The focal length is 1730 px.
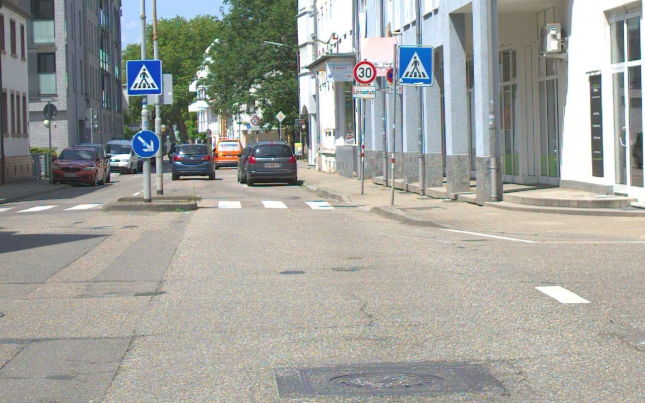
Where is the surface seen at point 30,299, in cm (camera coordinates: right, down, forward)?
(-270, 90, 1596)

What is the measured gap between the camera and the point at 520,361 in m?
11.2

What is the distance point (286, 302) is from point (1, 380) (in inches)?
183

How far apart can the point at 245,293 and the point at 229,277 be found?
2057mm

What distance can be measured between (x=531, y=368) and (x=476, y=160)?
85.3ft

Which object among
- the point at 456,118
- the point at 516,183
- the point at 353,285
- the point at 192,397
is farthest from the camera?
the point at 456,118

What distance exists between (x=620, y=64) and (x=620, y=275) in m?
14.1

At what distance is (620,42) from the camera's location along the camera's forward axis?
30.2 m

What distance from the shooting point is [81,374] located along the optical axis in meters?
11.1

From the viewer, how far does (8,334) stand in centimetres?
1317

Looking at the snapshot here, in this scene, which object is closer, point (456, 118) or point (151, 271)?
point (151, 271)

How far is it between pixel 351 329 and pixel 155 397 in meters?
3.39

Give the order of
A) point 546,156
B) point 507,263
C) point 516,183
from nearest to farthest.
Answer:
point 507,263
point 516,183
point 546,156

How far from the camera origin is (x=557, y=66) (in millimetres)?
36701

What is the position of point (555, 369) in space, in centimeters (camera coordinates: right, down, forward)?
(144, 103, 1072)

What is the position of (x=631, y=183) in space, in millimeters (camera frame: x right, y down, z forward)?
(5366, -316, 30172)

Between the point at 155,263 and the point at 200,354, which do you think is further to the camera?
the point at 155,263

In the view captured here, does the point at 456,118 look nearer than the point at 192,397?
No

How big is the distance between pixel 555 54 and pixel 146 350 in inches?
883

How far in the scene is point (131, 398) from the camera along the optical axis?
391 inches

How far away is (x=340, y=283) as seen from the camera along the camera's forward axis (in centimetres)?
1670

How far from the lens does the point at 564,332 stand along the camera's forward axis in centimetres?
1266

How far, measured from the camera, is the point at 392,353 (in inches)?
459
